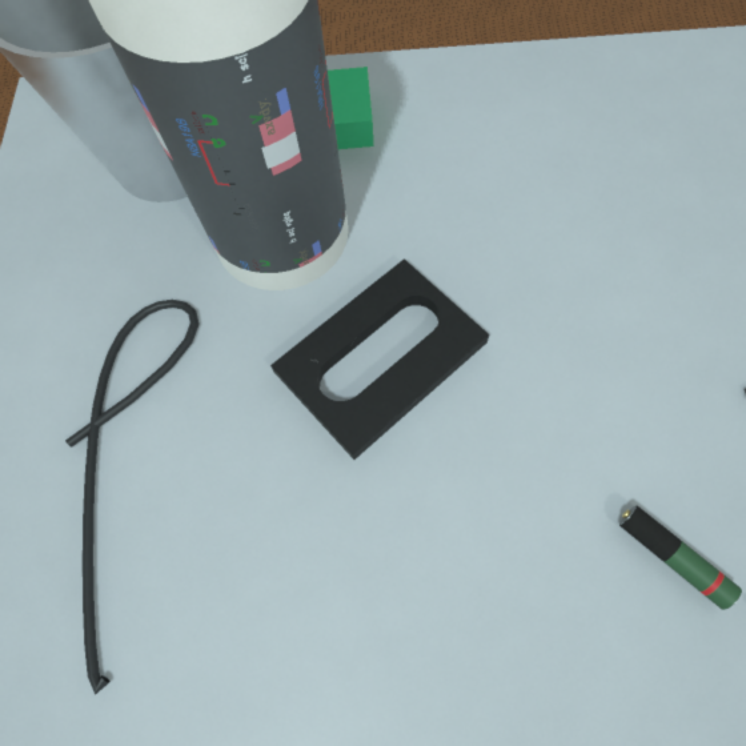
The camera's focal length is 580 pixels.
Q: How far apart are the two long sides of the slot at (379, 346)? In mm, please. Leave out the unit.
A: 21
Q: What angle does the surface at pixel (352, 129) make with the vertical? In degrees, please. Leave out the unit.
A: 1
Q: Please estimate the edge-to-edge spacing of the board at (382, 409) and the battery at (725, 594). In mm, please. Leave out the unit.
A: 87
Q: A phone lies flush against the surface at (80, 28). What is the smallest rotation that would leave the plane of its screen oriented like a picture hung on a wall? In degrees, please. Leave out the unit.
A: 8
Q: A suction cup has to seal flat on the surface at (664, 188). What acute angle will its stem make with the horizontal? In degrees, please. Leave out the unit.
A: 90
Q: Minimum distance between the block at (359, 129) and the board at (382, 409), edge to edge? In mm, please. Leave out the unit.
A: 78
